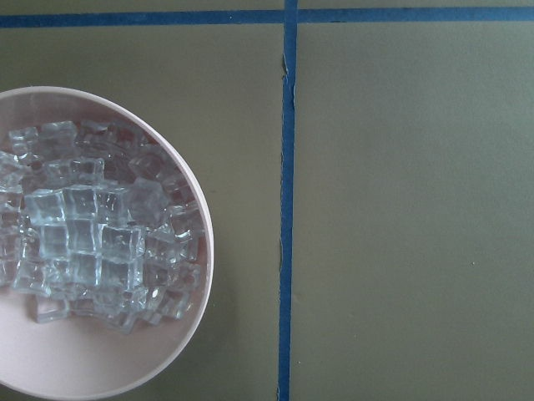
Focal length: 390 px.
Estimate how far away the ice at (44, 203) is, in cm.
28.7
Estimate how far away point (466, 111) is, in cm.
30.4
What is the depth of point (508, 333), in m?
0.327
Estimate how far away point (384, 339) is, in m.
0.336
